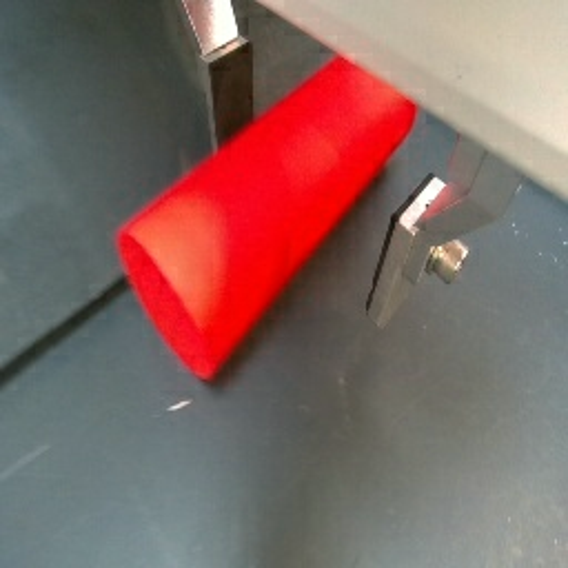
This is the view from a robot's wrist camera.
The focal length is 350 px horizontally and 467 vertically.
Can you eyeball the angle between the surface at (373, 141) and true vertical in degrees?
approximately 27 deg
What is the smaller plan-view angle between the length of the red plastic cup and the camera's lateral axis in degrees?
approximately 47 deg
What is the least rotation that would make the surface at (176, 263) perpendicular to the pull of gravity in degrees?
approximately 27 deg
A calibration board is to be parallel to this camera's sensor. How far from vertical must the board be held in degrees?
approximately 51 deg
